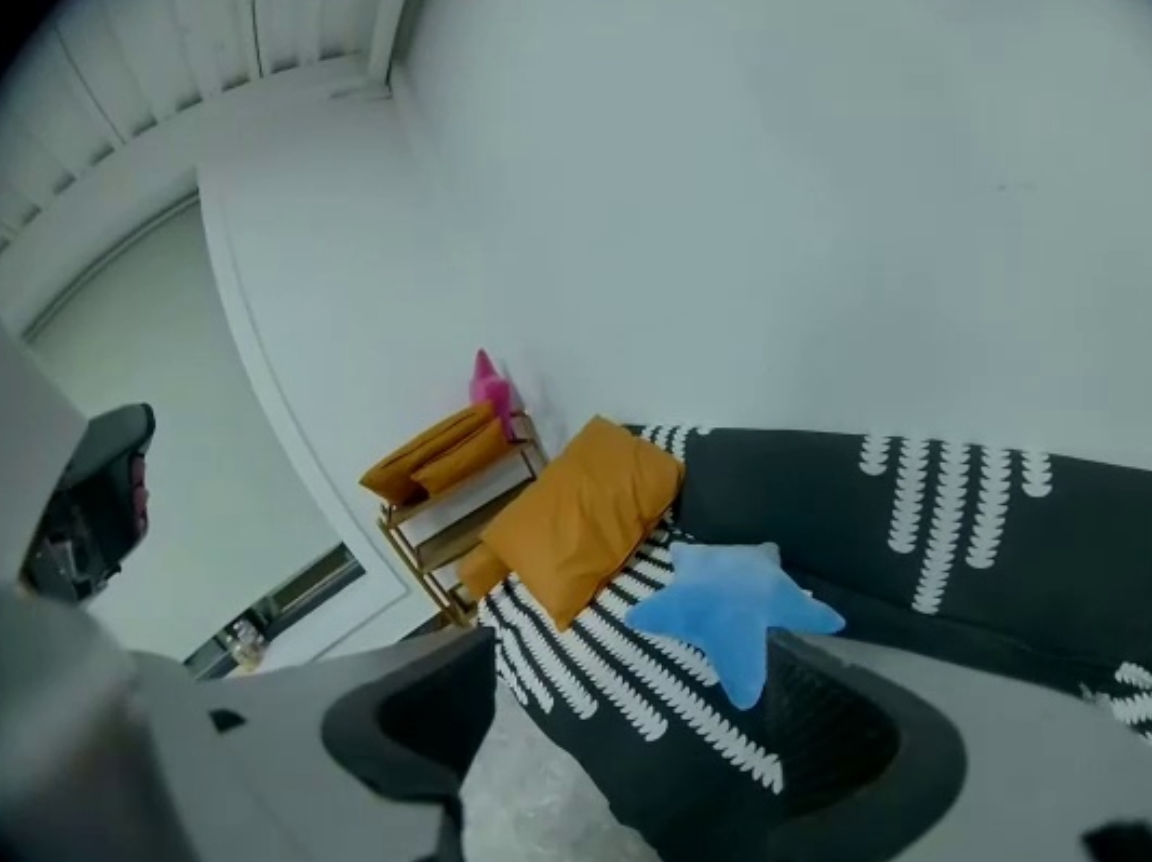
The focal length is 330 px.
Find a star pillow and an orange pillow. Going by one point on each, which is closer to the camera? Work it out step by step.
Star pillow: at (729, 601), depth: about 46.1 cm
Orange pillow: at (578, 510), depth: about 79.1 cm
Comparison: 46.1 < 79.1
Closer to the camera: star pillow
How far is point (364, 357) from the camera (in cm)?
106.5
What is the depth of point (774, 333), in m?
0.541
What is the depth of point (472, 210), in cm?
101.3
